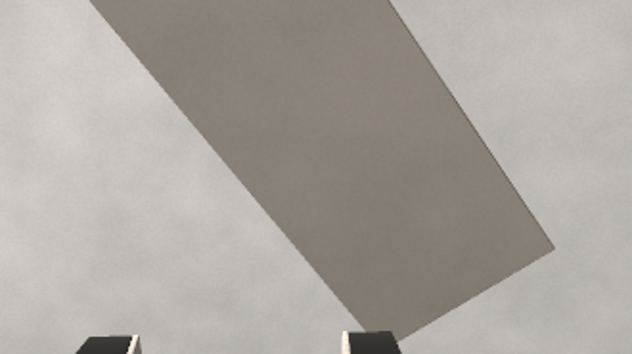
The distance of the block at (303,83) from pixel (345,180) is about 29 mm.
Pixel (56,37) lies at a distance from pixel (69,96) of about 22 mm.
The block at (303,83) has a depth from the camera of 182 mm.
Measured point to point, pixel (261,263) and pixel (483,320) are 98 mm apart.
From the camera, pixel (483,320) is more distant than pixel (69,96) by 41 mm.
